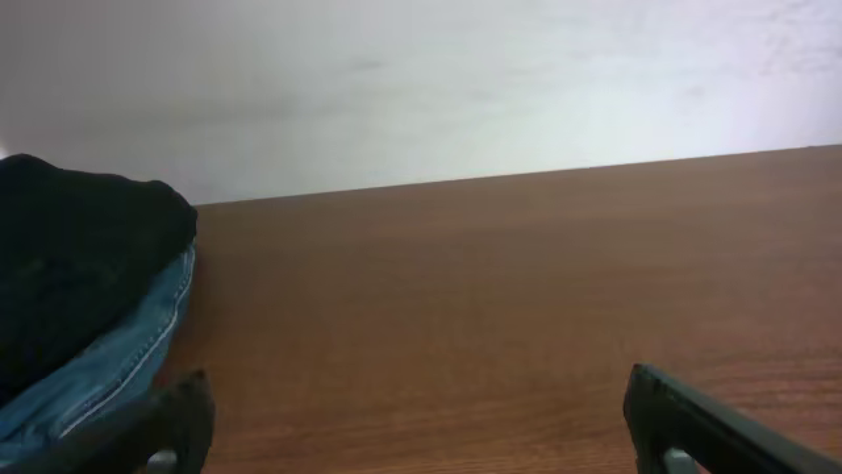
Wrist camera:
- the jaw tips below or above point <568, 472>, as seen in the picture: Above
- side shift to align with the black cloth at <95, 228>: Left: 10 inches
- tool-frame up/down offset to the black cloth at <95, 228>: Down: 3 inches
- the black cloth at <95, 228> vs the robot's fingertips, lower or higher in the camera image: Higher
